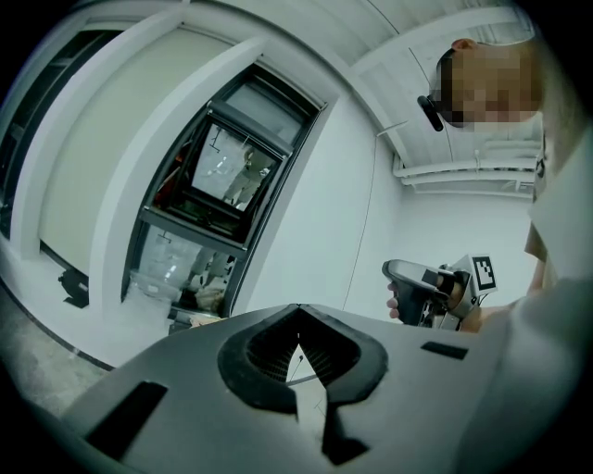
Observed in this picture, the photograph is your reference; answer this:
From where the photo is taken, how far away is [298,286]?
2.839ft

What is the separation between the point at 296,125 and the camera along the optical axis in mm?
1288

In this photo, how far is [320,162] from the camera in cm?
86.3

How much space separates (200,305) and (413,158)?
2.849 m

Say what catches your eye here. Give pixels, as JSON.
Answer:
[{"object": "pale panel", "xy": [97, 158]}, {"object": "dark-framed window", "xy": [233, 177]}]

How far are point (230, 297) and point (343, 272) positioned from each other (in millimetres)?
896

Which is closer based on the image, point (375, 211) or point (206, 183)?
point (206, 183)

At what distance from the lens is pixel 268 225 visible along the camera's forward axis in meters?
0.917

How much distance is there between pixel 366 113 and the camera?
114.4 cm

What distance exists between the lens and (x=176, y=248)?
88.5 centimetres

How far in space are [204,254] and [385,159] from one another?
6.885ft

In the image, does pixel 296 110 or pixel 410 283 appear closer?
pixel 410 283

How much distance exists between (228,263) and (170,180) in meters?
0.790

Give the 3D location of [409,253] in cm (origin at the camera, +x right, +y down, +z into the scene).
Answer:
(133.4, 19.9, 141.0)

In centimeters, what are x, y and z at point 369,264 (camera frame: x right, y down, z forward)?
(71.5, 27.5, 128.7)

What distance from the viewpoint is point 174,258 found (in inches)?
34.74

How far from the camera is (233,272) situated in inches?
43.30
